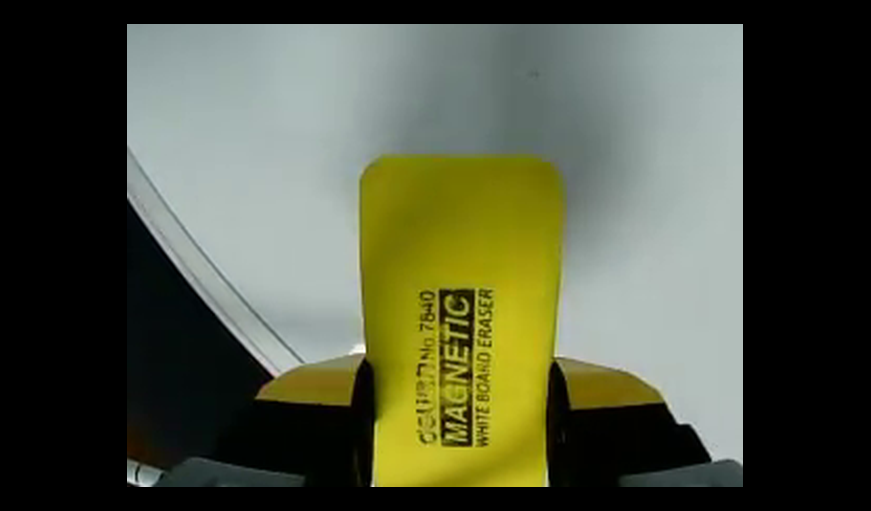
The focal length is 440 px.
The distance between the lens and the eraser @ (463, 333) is 0.096 m.
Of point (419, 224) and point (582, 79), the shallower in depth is point (419, 224).
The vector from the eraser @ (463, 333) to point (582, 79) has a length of 0.124 m.
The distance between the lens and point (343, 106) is 0.171 m.
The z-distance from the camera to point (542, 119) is 0.168 m.
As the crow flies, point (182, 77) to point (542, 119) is 0.167 m.
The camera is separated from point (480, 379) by 0.097 m.
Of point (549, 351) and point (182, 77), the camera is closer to point (549, 351).
